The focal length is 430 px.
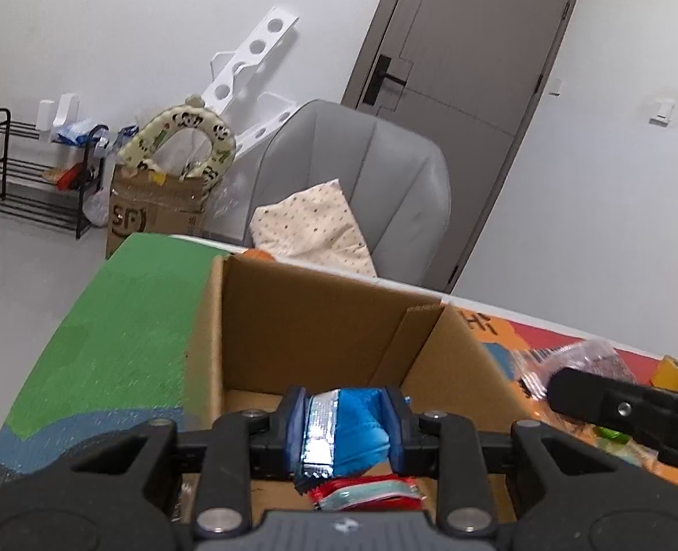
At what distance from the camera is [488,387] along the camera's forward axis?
22.7cm

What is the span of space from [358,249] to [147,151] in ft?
3.106

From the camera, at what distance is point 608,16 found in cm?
132.8

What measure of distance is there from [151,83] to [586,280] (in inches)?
75.24

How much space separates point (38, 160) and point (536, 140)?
2401 mm

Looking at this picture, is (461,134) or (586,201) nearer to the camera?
(586,201)

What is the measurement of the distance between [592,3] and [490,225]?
127.3cm

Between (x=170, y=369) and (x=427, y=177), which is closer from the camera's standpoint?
(x=170, y=369)

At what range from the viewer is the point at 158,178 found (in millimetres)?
1486

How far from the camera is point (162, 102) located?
1658mm

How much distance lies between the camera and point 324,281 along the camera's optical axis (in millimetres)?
252

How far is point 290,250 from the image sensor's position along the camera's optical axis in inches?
37.40

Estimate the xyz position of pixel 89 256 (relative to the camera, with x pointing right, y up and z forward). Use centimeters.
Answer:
(-107.9, 9.2, 162.3)

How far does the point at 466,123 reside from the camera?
185.7 centimetres

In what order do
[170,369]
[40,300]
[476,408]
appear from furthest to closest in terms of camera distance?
1. [40,300]
2. [170,369]
3. [476,408]

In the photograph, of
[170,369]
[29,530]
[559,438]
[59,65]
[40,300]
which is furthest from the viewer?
[59,65]

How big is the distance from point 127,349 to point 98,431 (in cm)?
8.1

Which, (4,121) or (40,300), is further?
(4,121)

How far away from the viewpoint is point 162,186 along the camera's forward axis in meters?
1.505

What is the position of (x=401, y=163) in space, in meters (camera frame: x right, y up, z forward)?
(0.156, 0.281, 1.036)

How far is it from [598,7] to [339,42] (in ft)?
4.023

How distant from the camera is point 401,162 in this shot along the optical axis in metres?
1.036

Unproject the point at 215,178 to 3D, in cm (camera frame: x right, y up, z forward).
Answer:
(-47.0, 37.5, 156.3)
